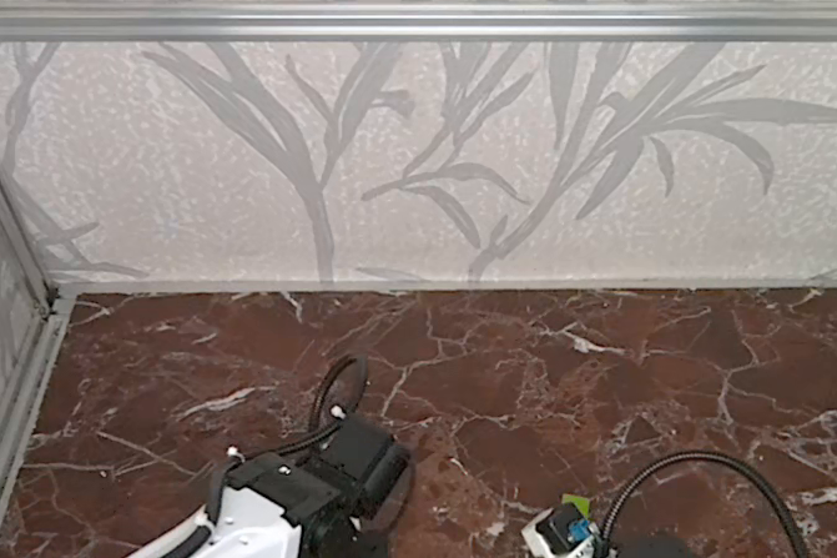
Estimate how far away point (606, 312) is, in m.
1.225
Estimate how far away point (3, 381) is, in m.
1.197
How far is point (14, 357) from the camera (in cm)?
122.8
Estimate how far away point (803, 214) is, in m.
1.205
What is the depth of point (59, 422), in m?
1.107
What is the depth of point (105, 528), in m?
1.005
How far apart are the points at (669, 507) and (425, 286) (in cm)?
46.0
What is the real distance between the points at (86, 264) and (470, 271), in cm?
52.5
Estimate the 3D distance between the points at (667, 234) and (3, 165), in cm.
84.6
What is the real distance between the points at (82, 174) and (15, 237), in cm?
13.2
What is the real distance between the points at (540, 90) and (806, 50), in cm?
29.7
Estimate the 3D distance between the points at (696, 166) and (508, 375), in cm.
35.2
